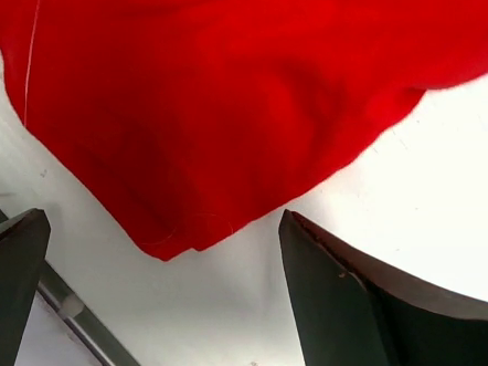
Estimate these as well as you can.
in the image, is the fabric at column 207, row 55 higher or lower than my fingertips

higher

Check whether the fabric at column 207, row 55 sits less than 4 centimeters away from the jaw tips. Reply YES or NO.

NO

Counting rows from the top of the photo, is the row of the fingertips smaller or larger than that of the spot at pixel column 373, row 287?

smaller

